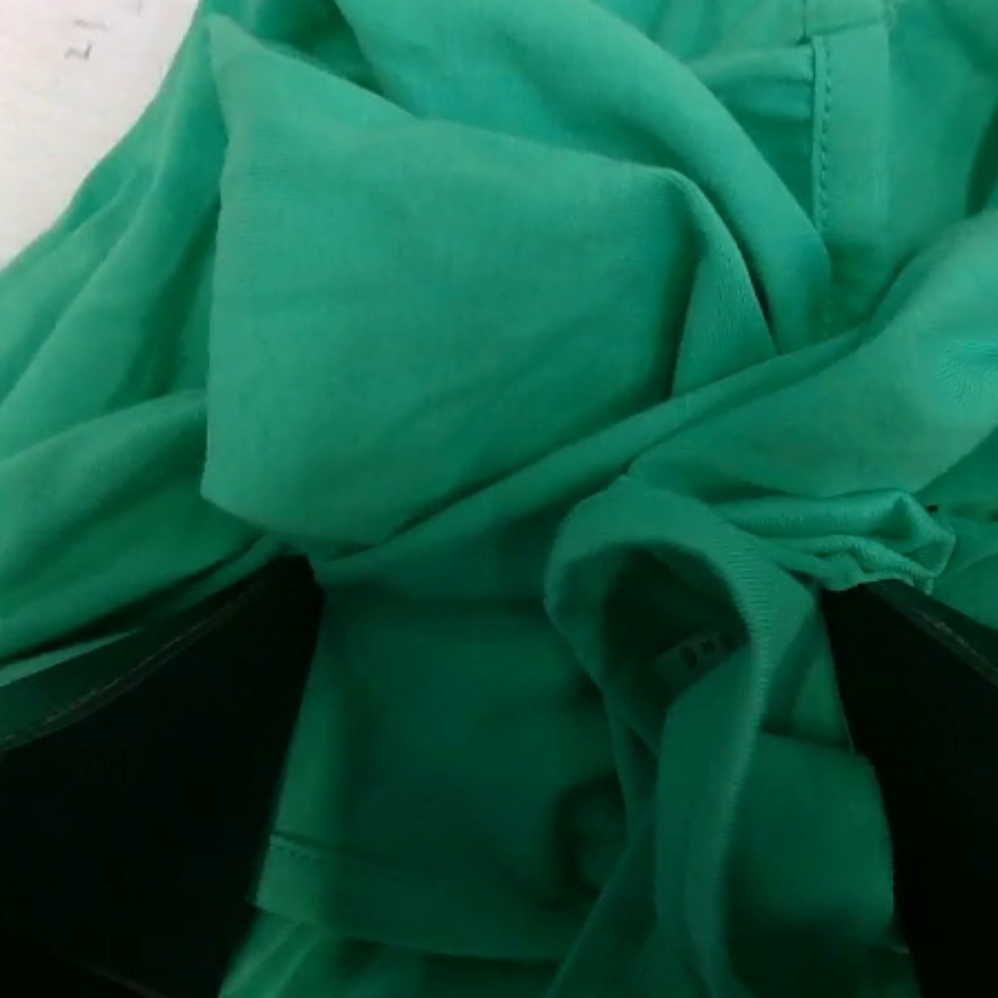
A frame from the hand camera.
Q: Need the left-right offset of the green cloth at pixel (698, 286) wrt the fingertips. Use a full sentence.
A: Centering the tool tip on the green cloth calls for a sideways translation of 1.7 cm right.
Q: What advance is still needed to bring the fingertips level with the green cloth? Use a full sentence.
A: For the fingertips to be even with the green cloth, the arm must advance 0.7 cm.
